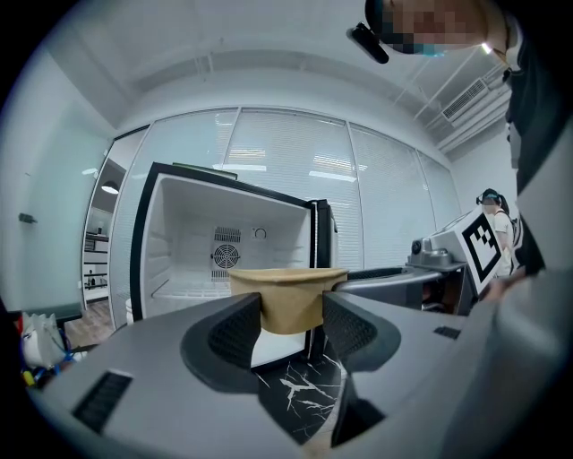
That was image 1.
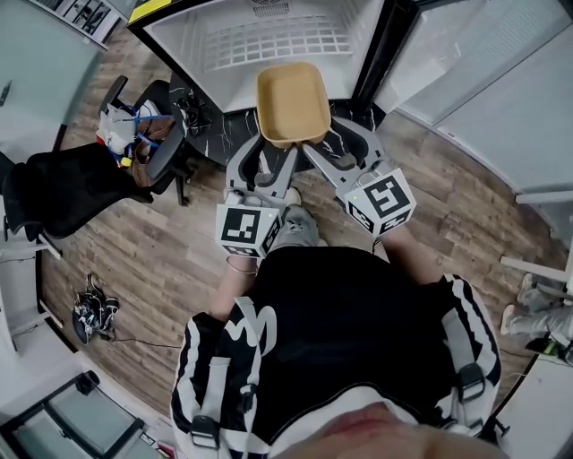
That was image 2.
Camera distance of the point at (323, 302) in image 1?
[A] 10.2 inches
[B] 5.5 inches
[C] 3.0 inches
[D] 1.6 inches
C

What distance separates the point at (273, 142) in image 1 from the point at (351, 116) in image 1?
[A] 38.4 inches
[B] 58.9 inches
A

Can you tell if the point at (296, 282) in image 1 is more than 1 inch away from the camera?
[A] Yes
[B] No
A

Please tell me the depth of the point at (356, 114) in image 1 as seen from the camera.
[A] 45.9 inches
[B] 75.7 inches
A

